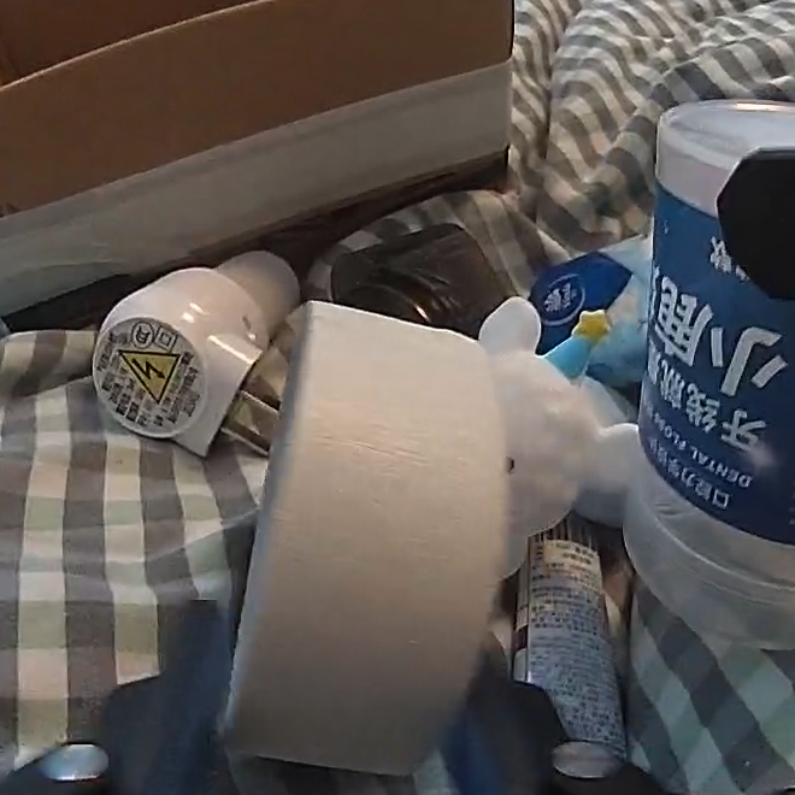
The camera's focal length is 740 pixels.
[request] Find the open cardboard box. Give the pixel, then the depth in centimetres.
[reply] x=221, y=90, 22.0 centimeters
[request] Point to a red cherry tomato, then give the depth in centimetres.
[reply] I'd need a view that shows the red cherry tomato, and this one doesn't.
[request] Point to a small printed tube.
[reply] x=576, y=629
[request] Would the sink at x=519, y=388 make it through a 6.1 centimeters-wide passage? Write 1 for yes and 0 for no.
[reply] This photo doesn't show any sink.
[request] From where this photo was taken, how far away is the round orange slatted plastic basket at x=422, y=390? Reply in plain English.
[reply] I can't see the round orange slatted plastic basket here.
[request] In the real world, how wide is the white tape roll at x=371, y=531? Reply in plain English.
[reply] The physical width of the white tape roll at x=371, y=531 comes out to 3.2 centimeters.
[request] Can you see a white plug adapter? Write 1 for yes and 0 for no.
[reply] 1
